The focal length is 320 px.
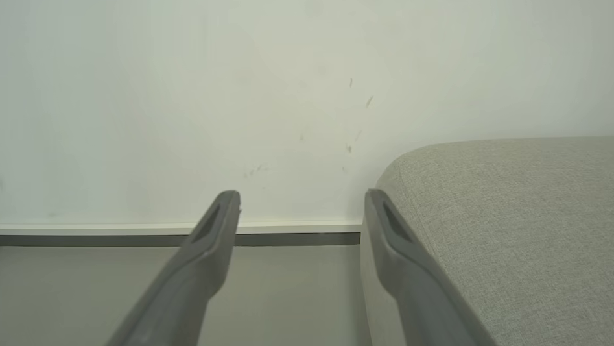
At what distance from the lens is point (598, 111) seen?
520 mm

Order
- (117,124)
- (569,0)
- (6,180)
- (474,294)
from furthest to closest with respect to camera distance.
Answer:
(6,180) → (117,124) → (569,0) → (474,294)

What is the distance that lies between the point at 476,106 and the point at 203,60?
0.462 meters

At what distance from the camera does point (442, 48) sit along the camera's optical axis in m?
0.495

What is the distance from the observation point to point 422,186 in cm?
36.9

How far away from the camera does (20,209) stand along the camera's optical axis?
0.728 m

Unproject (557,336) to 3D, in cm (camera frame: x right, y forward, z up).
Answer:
(16.8, 19.8, -11.0)

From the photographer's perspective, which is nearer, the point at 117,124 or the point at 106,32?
the point at 106,32

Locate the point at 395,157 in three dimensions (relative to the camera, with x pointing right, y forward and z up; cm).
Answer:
(16.7, 59.8, 2.9)

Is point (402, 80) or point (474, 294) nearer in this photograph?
point (474, 294)

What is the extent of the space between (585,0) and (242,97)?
536 mm

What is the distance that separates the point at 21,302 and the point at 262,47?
0.733 m

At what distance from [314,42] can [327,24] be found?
1.22 inches

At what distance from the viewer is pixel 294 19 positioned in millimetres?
492

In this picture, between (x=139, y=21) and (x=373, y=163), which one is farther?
(x=373, y=163)

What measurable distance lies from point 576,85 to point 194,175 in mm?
699

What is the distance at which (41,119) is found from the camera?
0.604 meters

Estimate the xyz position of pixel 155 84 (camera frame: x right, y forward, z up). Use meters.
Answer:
(-0.260, 0.557, 0.151)

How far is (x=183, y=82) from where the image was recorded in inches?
21.70

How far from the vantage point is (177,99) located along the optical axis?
56.8cm

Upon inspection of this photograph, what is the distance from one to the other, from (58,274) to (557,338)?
91.3cm

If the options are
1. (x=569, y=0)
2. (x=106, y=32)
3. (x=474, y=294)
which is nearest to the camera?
(x=474, y=294)

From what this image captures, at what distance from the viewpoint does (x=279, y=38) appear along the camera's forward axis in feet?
1.661
